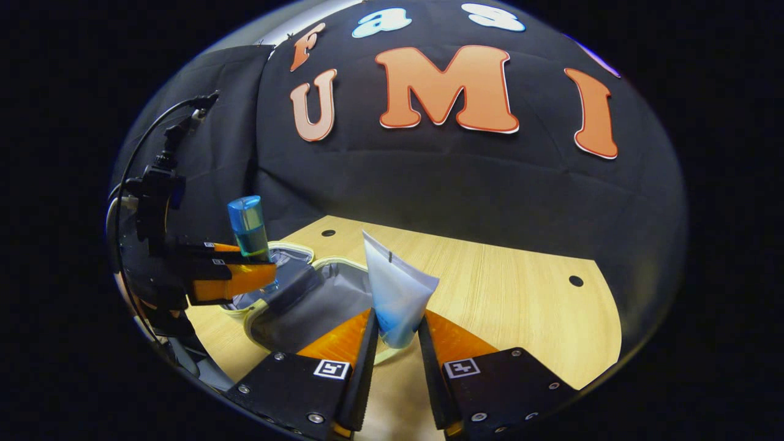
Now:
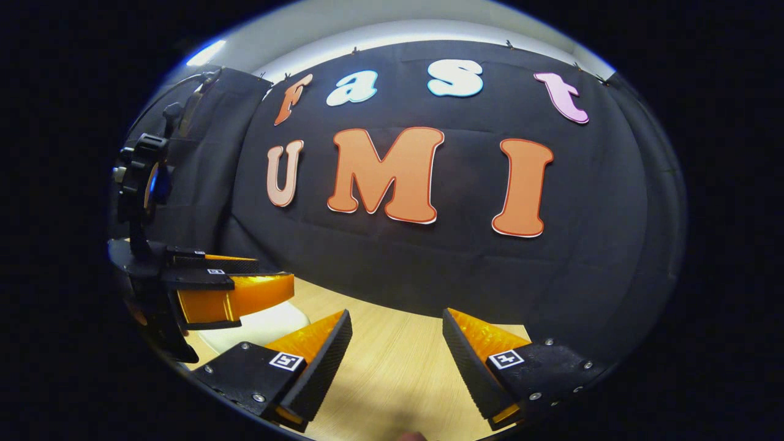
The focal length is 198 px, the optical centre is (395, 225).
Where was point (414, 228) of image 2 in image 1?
[494, 138]
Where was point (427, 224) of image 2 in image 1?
[510, 134]
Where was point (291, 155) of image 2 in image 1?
[322, 85]
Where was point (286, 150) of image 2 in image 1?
[315, 83]
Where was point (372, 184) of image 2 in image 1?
[435, 95]
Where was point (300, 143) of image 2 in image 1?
[332, 72]
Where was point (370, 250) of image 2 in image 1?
[441, 171]
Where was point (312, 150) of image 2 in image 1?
[348, 76]
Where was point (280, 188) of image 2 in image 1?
[314, 122]
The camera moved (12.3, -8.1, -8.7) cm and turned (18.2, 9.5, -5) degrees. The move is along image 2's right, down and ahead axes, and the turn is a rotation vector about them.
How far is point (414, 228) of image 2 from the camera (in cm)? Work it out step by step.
In image 1: (494, 138)
Lens distortion: too large to triangulate
Estimated depth ≈ 55.6 cm
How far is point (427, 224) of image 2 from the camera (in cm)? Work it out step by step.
In image 1: (510, 134)
Lens distortion: too large to triangulate
Estimated depth ≈ 54.2 cm
